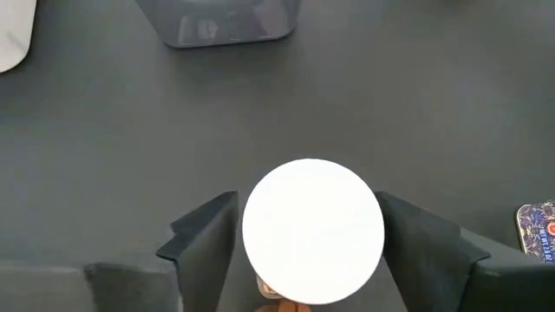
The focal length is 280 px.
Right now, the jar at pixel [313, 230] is 0.023 meters from the gripper tips.
